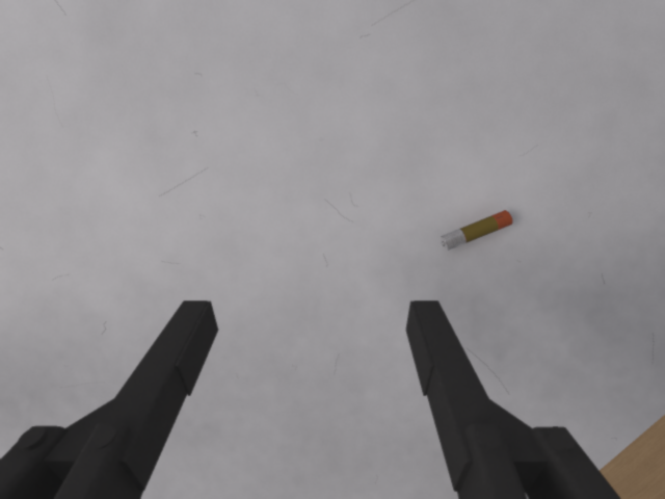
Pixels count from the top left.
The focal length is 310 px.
What is the Euclidean distance between pixel x=355, y=70 and the battery near x=476, y=230? -> Approx. 12.6 cm.
Does pixel x=414, y=375 sit beyond the 30 cm mark from the camera? Reply YES or NO. -> NO.
Where along the depth axis is the battery near x=476, y=230, counting from the camera? -> Approx. 19.7 cm.
distance camera pixel x=379, y=177 -> Approx. 20.3 cm.
